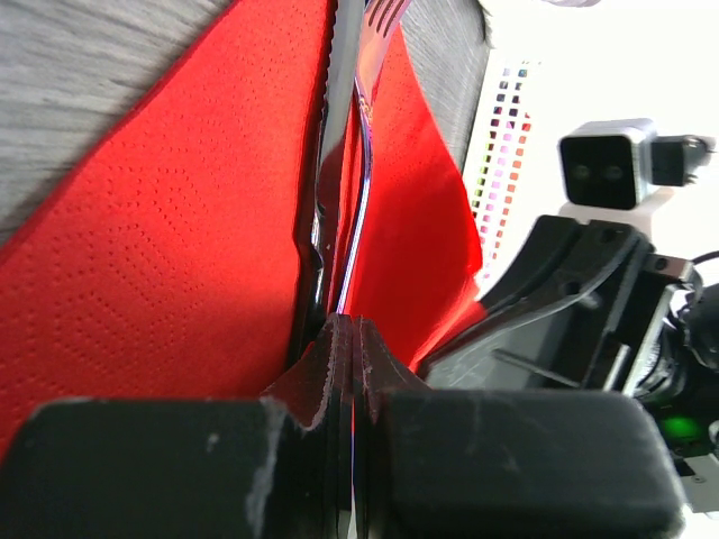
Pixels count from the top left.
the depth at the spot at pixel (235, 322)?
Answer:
Approximately 99 mm
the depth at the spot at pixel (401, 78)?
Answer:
Approximately 152 mm
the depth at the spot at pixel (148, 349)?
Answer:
Approximately 75 mm
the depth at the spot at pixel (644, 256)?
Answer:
Approximately 201 mm
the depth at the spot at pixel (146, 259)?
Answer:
Approximately 69 mm
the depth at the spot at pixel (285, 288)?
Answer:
Approximately 119 mm
